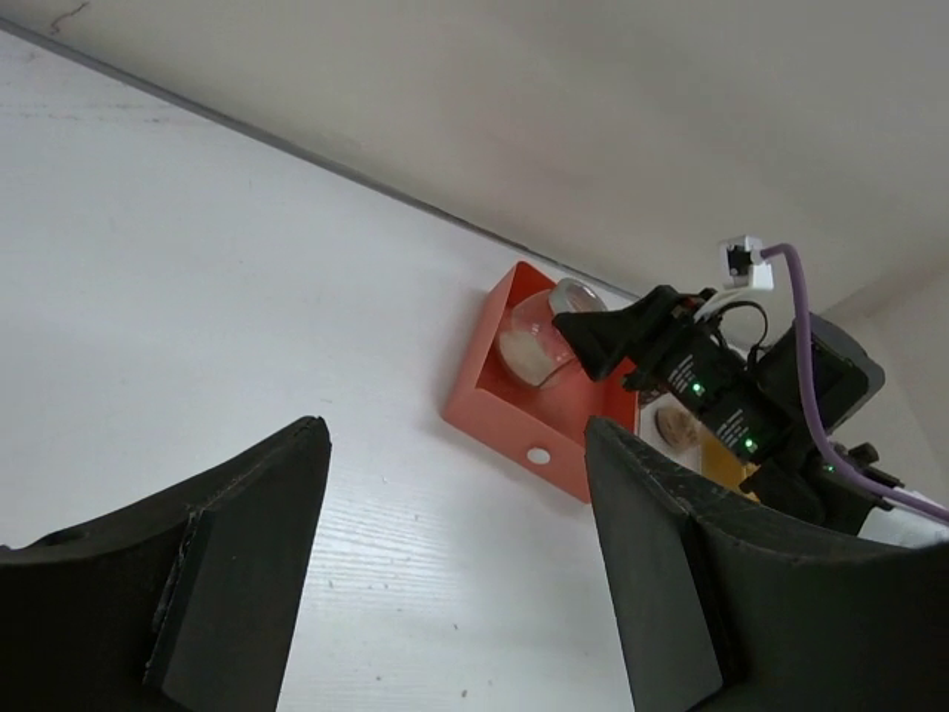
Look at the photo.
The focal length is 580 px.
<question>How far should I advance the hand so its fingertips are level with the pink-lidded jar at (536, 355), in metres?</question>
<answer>Close to 0.288 m.</answer>
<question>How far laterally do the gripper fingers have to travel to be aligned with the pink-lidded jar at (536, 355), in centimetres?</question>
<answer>6.4 cm to the right, approximately.</answer>
